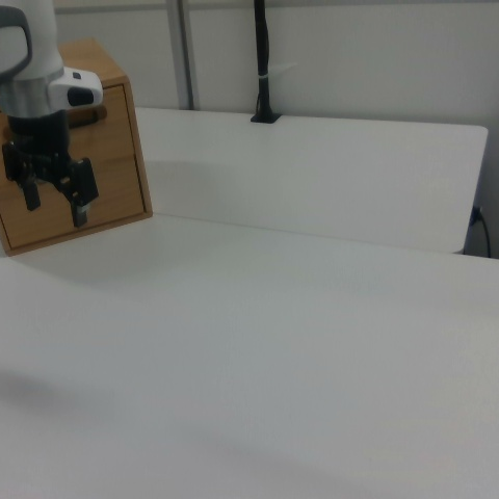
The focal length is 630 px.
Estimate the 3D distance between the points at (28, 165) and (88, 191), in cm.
9.0
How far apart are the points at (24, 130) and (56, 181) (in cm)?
8.2
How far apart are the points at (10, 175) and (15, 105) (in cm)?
15.4
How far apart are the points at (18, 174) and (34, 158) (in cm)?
6.8
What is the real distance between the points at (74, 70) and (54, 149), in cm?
10.5
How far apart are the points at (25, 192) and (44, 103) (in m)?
0.17
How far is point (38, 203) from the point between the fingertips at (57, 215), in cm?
4.4
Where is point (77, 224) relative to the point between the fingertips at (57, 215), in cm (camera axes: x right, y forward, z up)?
3.4, -3.5, -1.3
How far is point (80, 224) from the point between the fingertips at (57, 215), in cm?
5.3
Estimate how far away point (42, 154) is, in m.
0.81
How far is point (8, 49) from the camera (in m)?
0.69
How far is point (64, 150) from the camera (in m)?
0.83
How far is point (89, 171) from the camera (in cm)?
83.5
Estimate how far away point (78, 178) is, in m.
0.82
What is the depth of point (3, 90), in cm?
76.9
